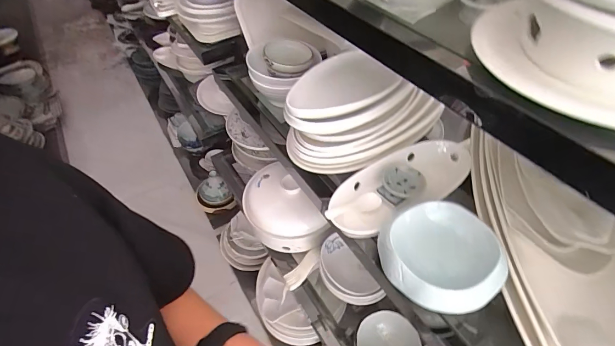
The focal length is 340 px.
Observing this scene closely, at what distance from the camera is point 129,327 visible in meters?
0.239

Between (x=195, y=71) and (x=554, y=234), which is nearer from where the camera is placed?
(x=554, y=234)

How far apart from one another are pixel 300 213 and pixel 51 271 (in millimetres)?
766

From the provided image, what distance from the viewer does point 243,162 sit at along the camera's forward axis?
119.8 centimetres

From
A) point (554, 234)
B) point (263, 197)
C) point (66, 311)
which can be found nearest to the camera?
point (66, 311)

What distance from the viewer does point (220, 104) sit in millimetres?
1439

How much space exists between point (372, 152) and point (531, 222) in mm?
302

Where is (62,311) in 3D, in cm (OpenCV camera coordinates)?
(-14.1, 8.0, 19.4)

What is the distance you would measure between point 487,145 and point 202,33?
1.121 meters

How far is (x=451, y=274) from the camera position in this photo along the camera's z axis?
511 millimetres

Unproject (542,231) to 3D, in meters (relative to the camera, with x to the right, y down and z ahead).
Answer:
(0.382, 0.095, 0.548)

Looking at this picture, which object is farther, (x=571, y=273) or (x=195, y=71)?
(x=195, y=71)

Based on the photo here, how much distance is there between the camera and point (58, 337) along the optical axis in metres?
0.188

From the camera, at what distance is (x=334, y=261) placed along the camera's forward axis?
909 millimetres

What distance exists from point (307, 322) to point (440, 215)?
2.715ft

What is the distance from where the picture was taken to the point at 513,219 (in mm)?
576

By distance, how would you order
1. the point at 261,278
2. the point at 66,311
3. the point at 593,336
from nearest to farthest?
the point at 66,311
the point at 593,336
the point at 261,278

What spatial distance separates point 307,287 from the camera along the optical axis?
98.5 centimetres

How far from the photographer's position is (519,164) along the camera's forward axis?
1.903ft

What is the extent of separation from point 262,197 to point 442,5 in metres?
0.684

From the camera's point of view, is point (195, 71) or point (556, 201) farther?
point (195, 71)

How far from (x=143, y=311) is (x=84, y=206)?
91 mm

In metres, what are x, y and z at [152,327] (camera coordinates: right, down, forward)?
(-0.122, 0.122, 0.266)
